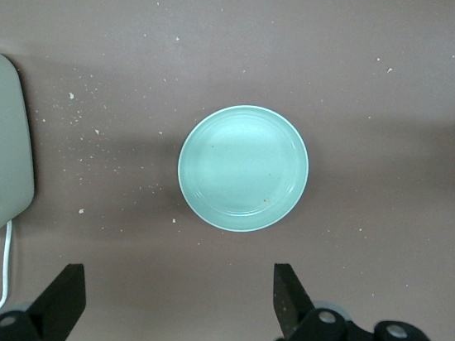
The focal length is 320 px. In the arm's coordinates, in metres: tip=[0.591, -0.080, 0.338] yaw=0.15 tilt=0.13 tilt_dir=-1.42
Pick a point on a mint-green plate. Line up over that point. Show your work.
Mint-green plate: at (242, 168)
Where the gripper would land: (193, 142)
Gap right in the image: about 0.076 m
Gap up in the image: about -0.045 m
Image right, in the arm's axes = (cos(yaw), sin(yaw)) = (cos(0.15), sin(0.15)) = (0.989, 0.149)
Image up, in the arm's axes = (-sin(yaw), cos(yaw)) = (-0.149, 0.989)
Move = gap right * image right + gap up * image up = 0.076 * (0.989, 0.149) + (-0.045) * (-0.149, 0.989) = (0.082, -0.033) m
Goal = tip + move = (0.591, -0.080) + (0.082, -0.033) = (0.673, -0.113) m
Length of the move = sqrt(0.082^2 + (-0.033)^2) = 0.088 m
Lined up already (within 0.02 m)? 0.088 >= 0.02, so no
